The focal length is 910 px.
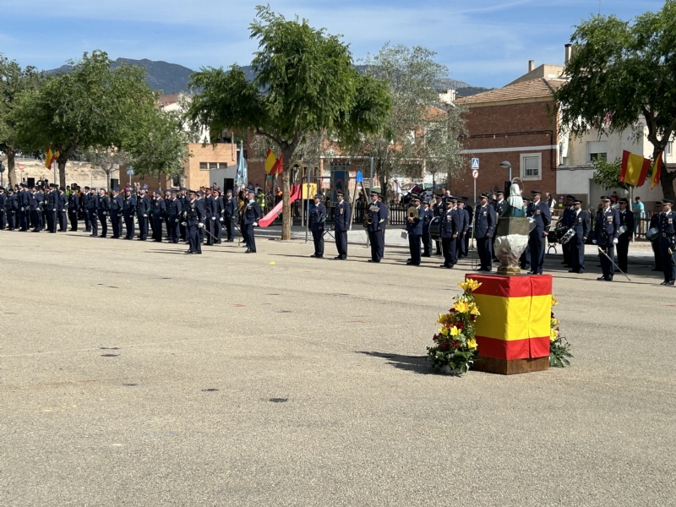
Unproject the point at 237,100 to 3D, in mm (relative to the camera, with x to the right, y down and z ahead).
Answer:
(-3562, -5426, 32281)

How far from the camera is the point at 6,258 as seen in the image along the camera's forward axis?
22969mm

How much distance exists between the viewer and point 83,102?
42938mm

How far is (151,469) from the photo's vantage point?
18.8 feet

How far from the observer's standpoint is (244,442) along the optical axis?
6340 millimetres

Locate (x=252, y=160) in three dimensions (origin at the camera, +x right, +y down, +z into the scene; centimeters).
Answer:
(-728, -792, 7700)

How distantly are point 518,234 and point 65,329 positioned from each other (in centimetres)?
574

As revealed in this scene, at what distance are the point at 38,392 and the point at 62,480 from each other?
2466 mm

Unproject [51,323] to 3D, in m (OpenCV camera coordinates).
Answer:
(-3.71, 0.90, 11.77)

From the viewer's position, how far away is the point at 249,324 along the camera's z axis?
1210cm

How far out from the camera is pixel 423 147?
47.6 metres

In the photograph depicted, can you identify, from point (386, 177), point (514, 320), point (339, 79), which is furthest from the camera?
point (386, 177)

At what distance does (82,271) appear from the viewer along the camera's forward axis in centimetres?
1939

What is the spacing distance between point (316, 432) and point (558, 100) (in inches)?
931

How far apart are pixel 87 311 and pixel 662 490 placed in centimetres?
936

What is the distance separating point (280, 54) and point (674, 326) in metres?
20.9

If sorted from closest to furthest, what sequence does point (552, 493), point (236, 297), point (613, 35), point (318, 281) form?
point (552, 493), point (236, 297), point (318, 281), point (613, 35)

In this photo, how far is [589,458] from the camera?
6121 mm

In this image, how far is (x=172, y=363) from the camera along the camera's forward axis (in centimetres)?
916

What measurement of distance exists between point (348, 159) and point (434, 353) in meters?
31.8

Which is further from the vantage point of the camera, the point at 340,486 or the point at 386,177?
the point at 386,177

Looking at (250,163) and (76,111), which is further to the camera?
(250,163)

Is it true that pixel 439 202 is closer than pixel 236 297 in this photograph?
No
